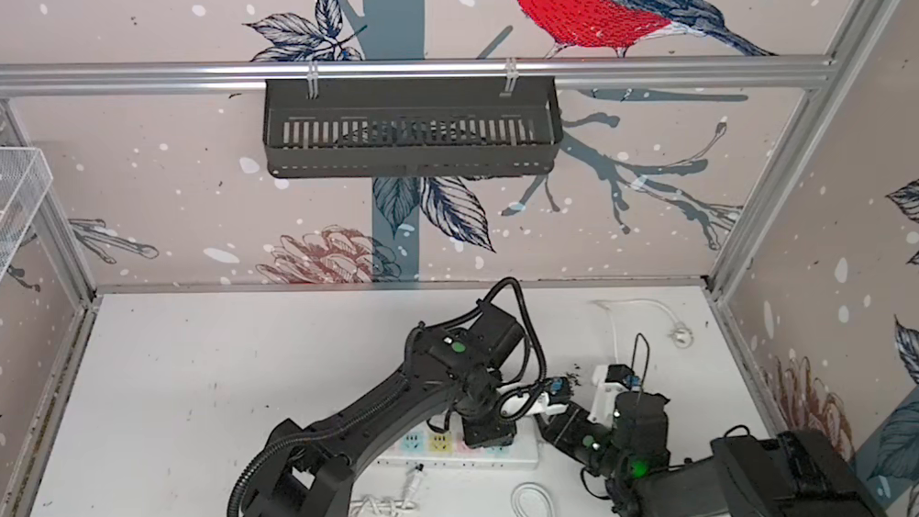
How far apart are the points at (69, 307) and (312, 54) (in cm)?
67.0
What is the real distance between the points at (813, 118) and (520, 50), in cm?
45.1
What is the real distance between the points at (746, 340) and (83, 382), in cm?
116.1
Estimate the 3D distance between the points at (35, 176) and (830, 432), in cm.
118.4
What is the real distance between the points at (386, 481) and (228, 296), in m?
0.49
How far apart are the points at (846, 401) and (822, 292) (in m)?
0.16
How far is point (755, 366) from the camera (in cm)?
116.7
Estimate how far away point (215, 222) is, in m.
1.17
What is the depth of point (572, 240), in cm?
121.5
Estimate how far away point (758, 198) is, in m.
1.11
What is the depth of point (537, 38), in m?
0.94
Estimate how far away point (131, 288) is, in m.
1.26
